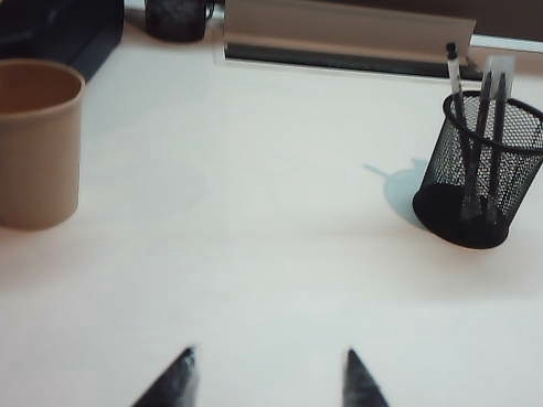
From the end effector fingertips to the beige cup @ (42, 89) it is 31.7 cm.
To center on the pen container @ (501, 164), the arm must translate right.
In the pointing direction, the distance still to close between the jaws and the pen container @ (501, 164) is 25.2 cm.
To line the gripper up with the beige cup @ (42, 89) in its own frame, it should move 18.0 cm left and 3.9 cm down.
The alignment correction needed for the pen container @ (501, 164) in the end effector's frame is 13.8 cm right and 9.2 cm down.
